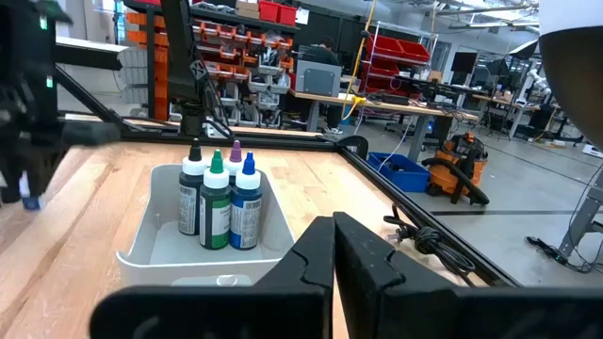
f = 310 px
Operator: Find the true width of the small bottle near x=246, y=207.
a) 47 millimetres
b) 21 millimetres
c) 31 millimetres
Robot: c
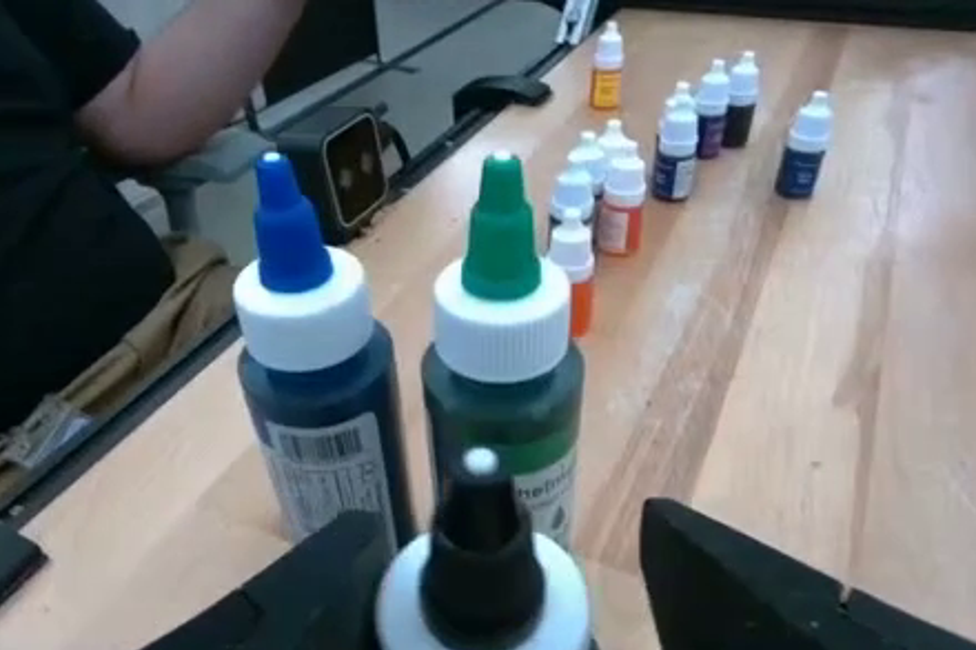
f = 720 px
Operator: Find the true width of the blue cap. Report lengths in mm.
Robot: 11 millimetres.
